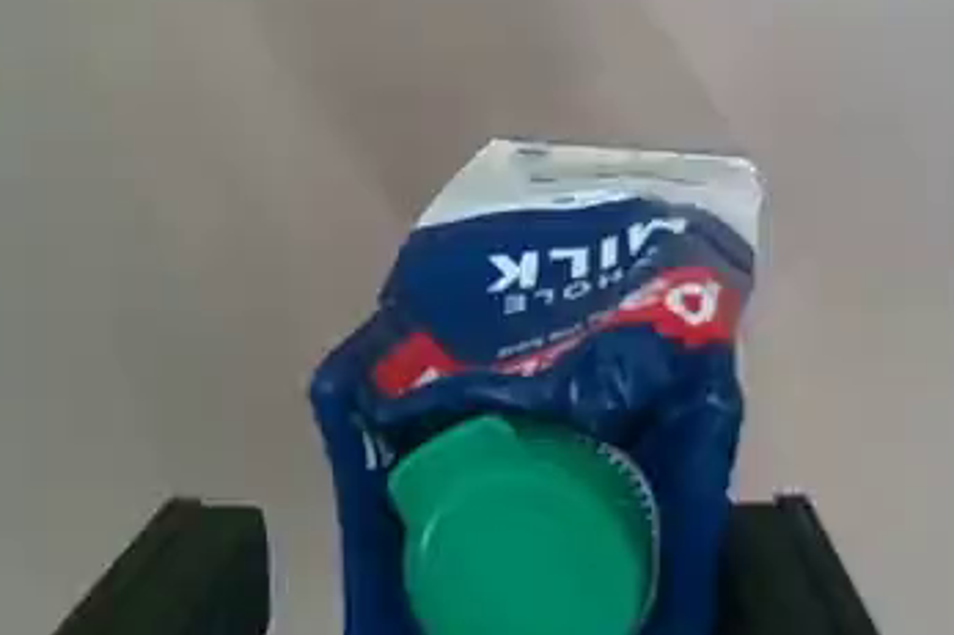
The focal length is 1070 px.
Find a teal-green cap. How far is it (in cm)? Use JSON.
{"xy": [531, 520], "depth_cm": 13.1}
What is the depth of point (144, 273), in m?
0.335
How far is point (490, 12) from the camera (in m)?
0.301
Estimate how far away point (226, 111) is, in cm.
31.8
